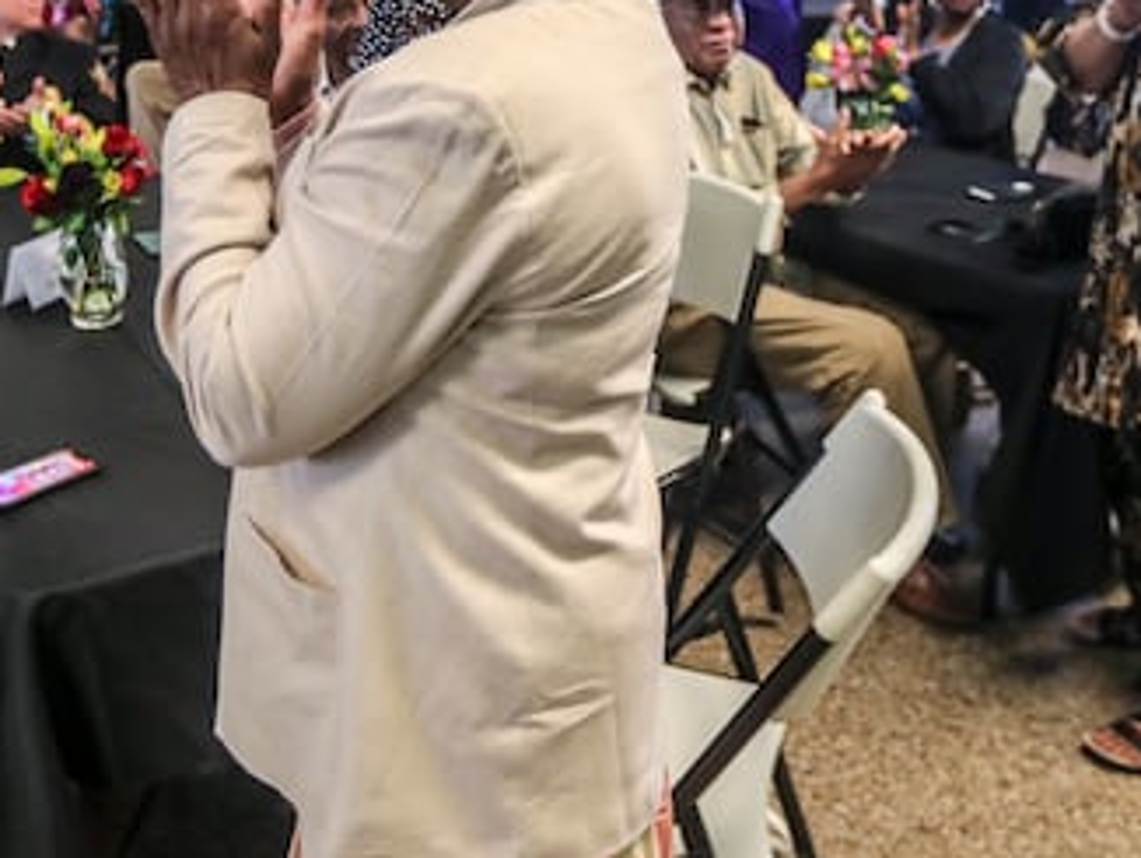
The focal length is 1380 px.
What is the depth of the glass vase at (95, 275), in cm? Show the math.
Endpoints: (91, 219), (102, 330)
Actual span ≈ 16.9 cm
Span in pixels = √((102 - 91)² + (330 - 219)²) = 112 px
Distance from the camera = focal length × actual span / span in pixels = 1380 × 16.9 / 112 = 208.2 cm
